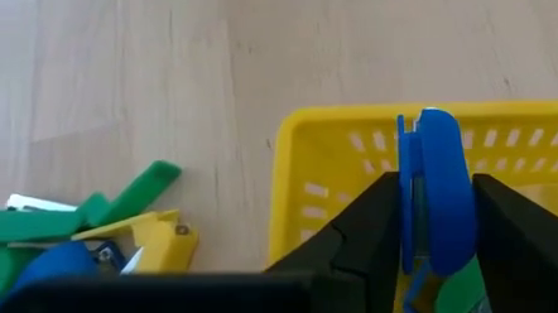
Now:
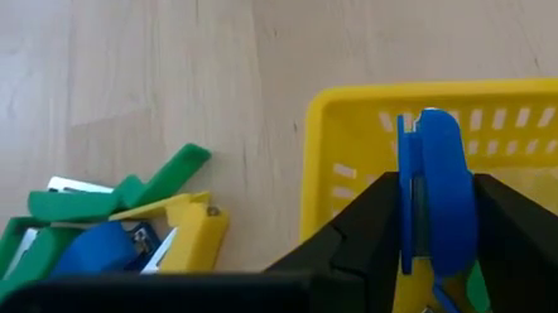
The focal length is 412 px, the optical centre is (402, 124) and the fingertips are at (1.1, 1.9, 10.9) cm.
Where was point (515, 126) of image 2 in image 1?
[485, 146]
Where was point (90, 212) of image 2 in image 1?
[51, 232]
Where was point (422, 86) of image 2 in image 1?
[393, 108]
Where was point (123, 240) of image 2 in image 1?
[86, 260]
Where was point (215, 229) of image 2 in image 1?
[184, 248]
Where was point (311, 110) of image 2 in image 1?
[282, 130]
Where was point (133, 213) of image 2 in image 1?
[97, 232]
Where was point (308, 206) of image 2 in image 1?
[277, 227]
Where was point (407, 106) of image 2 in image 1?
[378, 127]
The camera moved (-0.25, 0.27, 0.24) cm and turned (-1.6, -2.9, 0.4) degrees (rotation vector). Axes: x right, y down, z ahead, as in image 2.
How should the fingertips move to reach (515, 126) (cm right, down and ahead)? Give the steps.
In image 1: (485, 146)
Lens distortion: small
With the camera's turn undone = (485, 146) rotated by (1.6, 2.9, -0.4) degrees = (507, 134)
Disparity in x = 507 - 515 = -8 px, too small to triangulate
Depth by eye ~ 13.4 cm
Right of the camera = (x - centre x) * depth / focal length = (515 - 402) * 13.4 / 412 = 3.7 cm
Down from the camera = (y - centre y) * depth / focal length = (126 - 124) * 13.4 / 412 = 0.1 cm
From the fingertips = (right, down, depth) - fingertips = (3.7, 0.1, 13.4) - (1.1, 1.9, 10.9) = (2.6, -1.8, 2.5) cm
Between the fingers? no
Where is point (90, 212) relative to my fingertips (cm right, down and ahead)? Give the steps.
In image 1: (51, 232)
Lens distortion: small
With the camera's turn undone = (51, 232) rotated by (1.6, 2.9, -0.4) degrees = (88, 218)
Disparity in y = 218 - 212 = 6 px, too small to triangulate
Depth by eye ~ 16.0 cm
Right of the camera ~ -12.3 cm
Down from the camera ~ 3.5 cm
From the fingertips = (right, down, depth) - fingertips = (-12.3, 3.5, 16.0) - (1.1, 1.9, 10.9) = (-13.4, 1.6, 5.1) cm
Between the fingers? no
